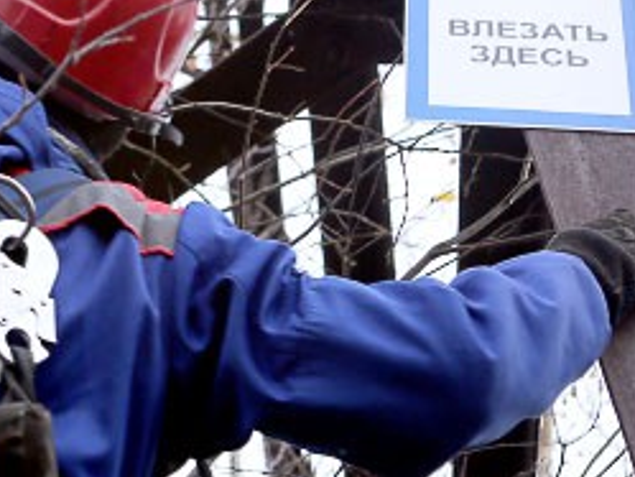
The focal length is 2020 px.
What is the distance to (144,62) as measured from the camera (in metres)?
3.56

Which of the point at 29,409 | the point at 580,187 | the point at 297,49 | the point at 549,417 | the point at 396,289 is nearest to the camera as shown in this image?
the point at 29,409

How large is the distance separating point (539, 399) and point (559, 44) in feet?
3.16

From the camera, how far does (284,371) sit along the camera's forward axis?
9.76ft

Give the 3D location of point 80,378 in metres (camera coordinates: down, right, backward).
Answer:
(0.20, -0.34, -2.90)

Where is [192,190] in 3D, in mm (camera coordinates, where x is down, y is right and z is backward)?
(-124, -321, -5205)

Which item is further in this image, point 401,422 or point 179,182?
point 179,182

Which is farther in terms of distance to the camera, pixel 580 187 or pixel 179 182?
pixel 179 182

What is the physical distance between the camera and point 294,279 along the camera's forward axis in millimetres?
3011

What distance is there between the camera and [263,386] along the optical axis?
2.96 meters

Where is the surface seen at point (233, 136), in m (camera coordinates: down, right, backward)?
(-0.25, -0.21, -4.98)

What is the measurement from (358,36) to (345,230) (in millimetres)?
773

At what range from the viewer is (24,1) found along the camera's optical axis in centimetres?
351

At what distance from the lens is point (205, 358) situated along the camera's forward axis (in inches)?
118

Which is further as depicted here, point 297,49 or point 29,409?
point 297,49

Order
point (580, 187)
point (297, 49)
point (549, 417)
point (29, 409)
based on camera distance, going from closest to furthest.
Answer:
point (29, 409), point (580, 187), point (297, 49), point (549, 417)

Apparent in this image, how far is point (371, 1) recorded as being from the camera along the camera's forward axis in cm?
456

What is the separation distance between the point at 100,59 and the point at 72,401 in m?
0.82

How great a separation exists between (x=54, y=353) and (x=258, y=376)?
30 cm

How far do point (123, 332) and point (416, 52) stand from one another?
1.08 meters

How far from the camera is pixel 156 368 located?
2962mm

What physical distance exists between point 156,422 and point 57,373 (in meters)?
0.19

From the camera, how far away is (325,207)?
529 cm
